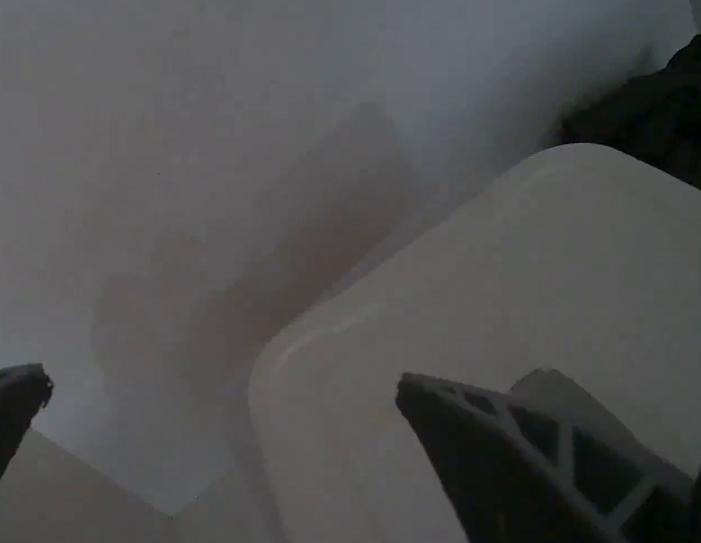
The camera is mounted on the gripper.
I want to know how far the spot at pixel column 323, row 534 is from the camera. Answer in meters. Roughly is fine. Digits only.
0.29
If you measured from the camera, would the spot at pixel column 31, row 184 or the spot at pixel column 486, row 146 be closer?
spot at pixel column 31, row 184
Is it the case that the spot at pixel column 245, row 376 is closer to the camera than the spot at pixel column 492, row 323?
No
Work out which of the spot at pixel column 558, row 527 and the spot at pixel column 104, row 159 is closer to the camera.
spot at pixel column 558, row 527
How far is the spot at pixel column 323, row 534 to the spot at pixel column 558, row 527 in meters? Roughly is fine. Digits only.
0.24
